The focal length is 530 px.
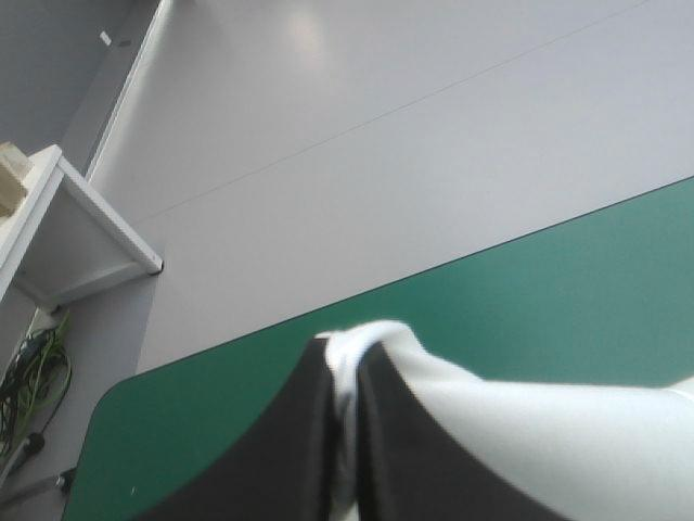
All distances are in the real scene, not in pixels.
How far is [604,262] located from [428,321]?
148 mm

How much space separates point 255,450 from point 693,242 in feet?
1.446

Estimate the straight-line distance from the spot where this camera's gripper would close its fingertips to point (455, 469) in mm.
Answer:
52

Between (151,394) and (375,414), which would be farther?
(151,394)

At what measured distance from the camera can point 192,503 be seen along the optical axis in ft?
0.200

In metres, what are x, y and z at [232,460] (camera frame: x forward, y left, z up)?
(0.072, 0.015, -0.030)

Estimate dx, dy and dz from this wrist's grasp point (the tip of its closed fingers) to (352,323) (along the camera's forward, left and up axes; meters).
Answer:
(0.377, -0.008, -0.052)

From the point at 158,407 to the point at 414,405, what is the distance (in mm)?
497

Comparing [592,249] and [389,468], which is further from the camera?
[592,249]

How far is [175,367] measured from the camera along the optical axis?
0.555 meters

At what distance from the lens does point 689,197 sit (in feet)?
1.454

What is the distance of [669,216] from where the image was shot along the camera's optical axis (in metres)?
0.438

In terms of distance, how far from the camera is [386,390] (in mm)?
91

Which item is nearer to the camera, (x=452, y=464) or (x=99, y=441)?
(x=452, y=464)

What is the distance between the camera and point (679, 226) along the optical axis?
429mm

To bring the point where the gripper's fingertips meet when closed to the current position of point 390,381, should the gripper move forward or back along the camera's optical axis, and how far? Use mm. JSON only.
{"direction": "back", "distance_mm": 26}

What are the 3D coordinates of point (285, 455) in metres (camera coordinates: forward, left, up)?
(0.073, 0.008, -0.030)

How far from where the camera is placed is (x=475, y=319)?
44.4 centimetres

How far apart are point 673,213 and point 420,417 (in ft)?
1.442

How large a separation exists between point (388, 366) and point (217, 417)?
16.77 inches

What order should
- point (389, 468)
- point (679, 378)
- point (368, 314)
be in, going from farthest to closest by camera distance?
point (368, 314)
point (679, 378)
point (389, 468)

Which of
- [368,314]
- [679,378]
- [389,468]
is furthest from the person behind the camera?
[368,314]

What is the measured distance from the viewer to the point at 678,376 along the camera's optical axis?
350 millimetres

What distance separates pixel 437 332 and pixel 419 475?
394mm

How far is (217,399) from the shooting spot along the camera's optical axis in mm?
500

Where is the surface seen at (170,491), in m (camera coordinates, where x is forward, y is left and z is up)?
(0.452, 0.143, -0.215)

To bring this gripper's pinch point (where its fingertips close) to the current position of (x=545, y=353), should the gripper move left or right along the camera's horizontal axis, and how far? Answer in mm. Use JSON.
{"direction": "right", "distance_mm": 148}
